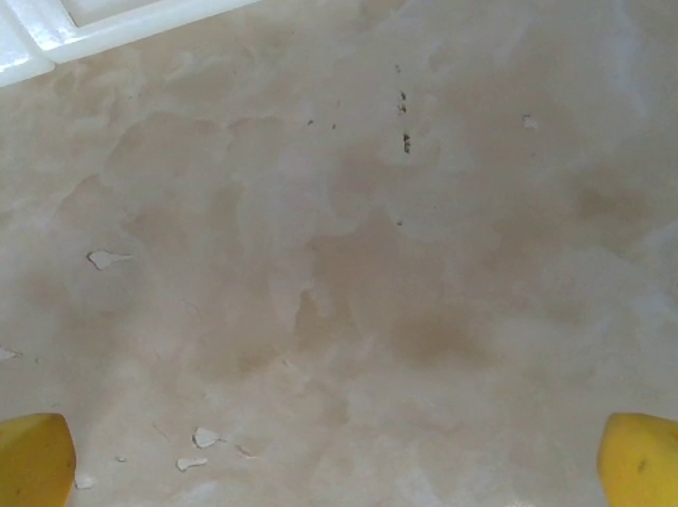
<question>Can you estimate how far the spot at pixel (445,19) is from the spot at pixel (576,18)?
a) 2.8 inches b) 1.7 inches</question>
<answer>b</answer>
<question>How much distance separates the camera from the spot at pixel (170,460)?
a) 7.3 inches b) 4.8 inches</question>
<answer>a</answer>
<question>Estimate the camera's range to the spot at pixel (605,214).
a) 6.7 inches b) 3.1 inches</question>
<answer>a</answer>
